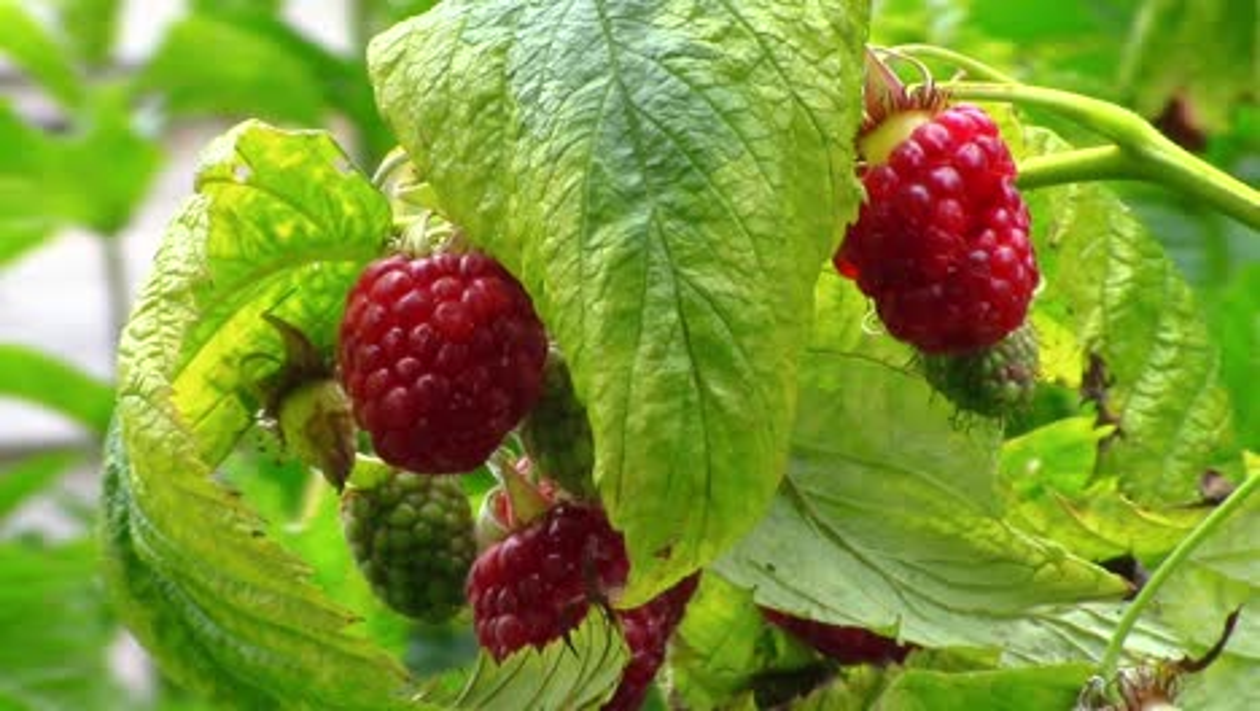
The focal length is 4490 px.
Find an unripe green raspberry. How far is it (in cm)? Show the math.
Location: (413, 542)
Opposite edges: (386, 478), (448, 618)
Span in pixels = sqrt((448 - 386)**2 + (618 - 478)**2) = 153 px
True span ~ 1.4 cm
Depth = focal length * true span / span in pixels = 4490 * 1.4 / 153 = 41.1 cm
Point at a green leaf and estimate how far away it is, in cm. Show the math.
Location: (897, 518)
Opposite edges: (795, 448), (1118, 593)
Span in pixels = sqrt((1118 - 795)**2 + (593 - 448)**2) = 354 px
True span ~ 3.2 cm
Depth = focal length * true span / span in pixels = 4490 * 3.2 / 354 = 40.6 cm
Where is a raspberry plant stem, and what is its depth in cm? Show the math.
Location: (954, 60)
Opposite edges: (895, 47), (1016, 82)
Span in pixels = sqrt((1016 - 895)**2 + (82 - 47)**2) = 126 px
True span ~ 1.2 cm
Depth = focal length * true span / span in pixels = 4490 * 1.2 / 126 = 42.8 cm
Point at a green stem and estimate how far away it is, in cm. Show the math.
Location: (1075, 168)
Opposite edges: (1019, 173), (1132, 162)
Span in pixels = sqrt((1132 - 1019)**2 + (173 - 162)**2) = 114 px
True span ~ 1.0 cm
Depth = focal length * true span / span in pixels = 4490 * 1.0 / 114 = 39.4 cm
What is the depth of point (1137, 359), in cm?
45.0
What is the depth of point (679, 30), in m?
0.37
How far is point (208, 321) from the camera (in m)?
0.40
